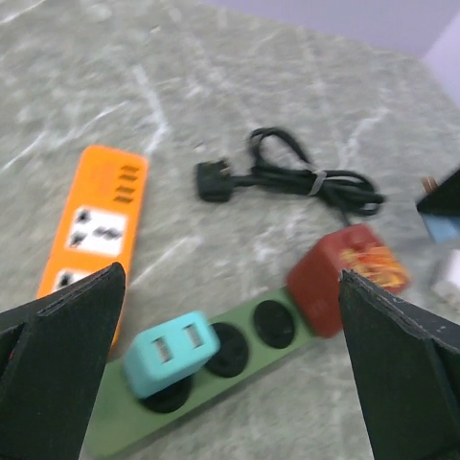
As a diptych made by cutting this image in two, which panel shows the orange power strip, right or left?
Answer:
left
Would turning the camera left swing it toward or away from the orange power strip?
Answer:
toward
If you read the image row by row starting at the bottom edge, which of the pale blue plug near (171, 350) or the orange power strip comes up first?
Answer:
the pale blue plug
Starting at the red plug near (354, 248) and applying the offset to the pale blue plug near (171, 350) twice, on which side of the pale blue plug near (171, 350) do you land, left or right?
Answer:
left
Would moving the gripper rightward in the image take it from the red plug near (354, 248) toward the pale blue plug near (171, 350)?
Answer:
no
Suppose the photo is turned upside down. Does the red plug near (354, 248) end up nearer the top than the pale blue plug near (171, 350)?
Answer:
no
